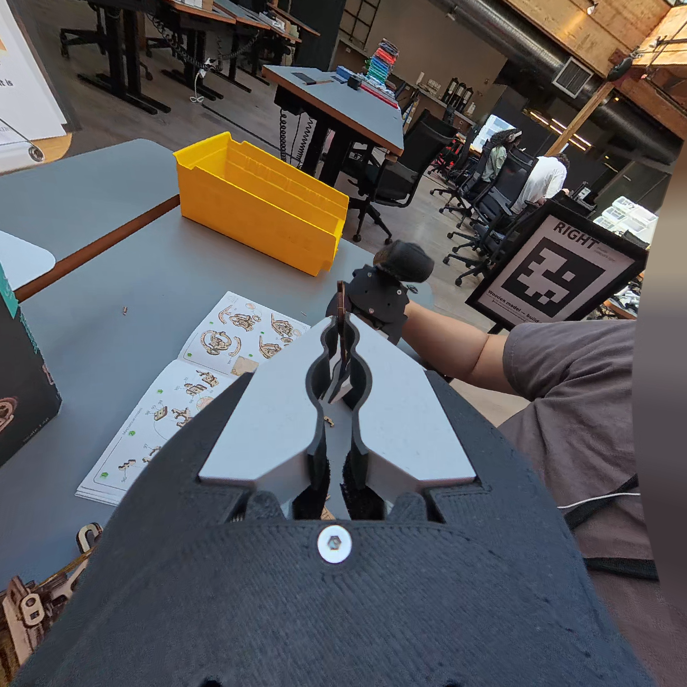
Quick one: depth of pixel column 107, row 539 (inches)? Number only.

2.2

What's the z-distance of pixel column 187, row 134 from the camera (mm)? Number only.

2466

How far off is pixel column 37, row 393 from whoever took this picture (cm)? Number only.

22.7

